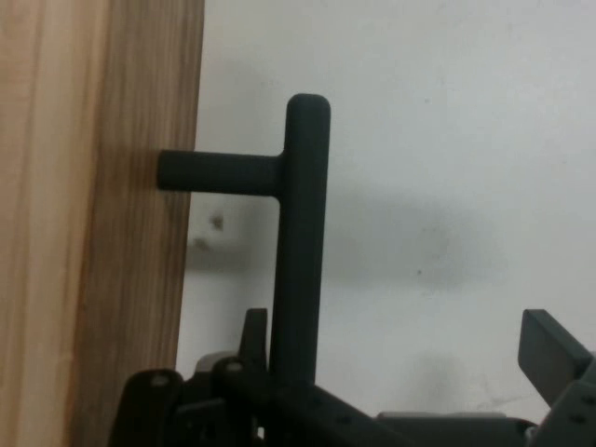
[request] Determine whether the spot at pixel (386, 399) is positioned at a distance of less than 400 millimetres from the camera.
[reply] yep
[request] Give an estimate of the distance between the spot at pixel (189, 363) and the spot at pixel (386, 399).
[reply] about 88 millimetres
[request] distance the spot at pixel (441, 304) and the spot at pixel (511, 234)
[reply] about 44 millimetres
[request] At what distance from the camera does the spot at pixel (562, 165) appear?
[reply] about 254 millimetres
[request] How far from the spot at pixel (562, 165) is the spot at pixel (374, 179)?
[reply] about 83 millimetres
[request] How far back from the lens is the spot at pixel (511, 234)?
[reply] about 252 millimetres
